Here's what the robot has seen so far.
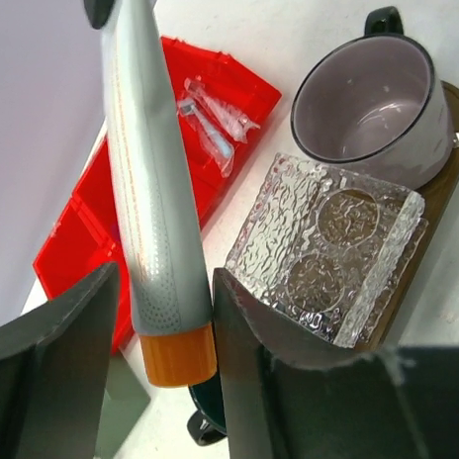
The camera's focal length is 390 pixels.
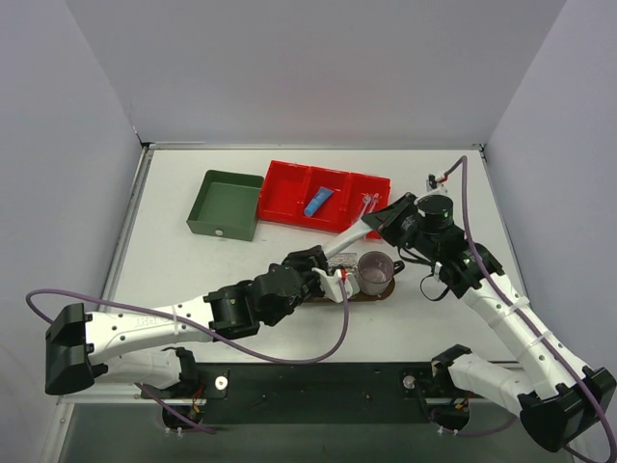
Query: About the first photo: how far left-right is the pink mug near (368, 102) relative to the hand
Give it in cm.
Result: 15.2 centimetres right.
